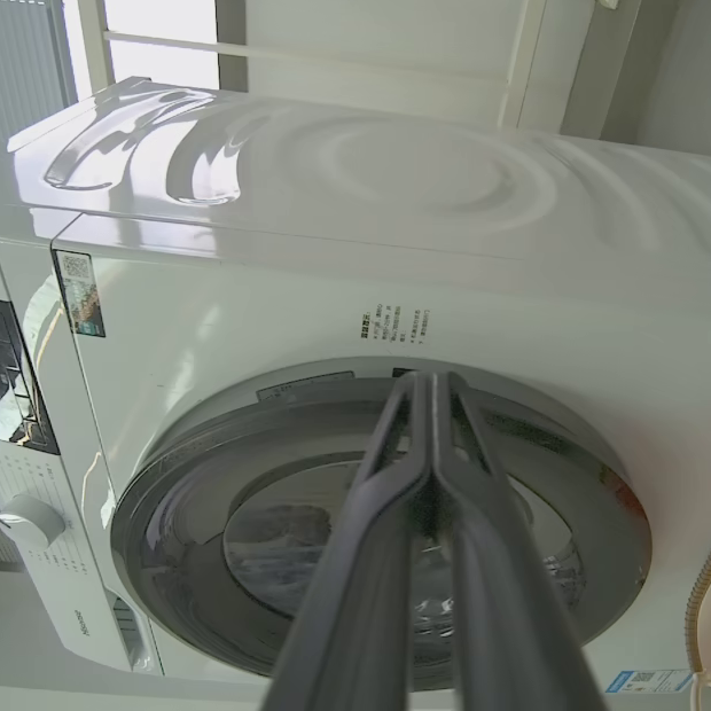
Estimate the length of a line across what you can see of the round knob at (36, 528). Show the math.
Physical size ≈ 5.7 cm
Edges: (9, 501), (51, 543)
Apparent size = √((51 - 9)² + (543 - 501)²) = 59 px
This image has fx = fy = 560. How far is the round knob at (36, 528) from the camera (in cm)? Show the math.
Depth = focal length × physical size / apparent size = 560 × 5.7 / 59 = 54.1 cm
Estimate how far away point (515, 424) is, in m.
0.382
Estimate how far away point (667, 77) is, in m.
0.967
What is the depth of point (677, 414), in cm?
43.8
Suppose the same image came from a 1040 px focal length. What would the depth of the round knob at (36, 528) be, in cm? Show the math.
Depth = focal length × physical size / apparent size = 1040 × 5.7 / 59 = 100.5 cm
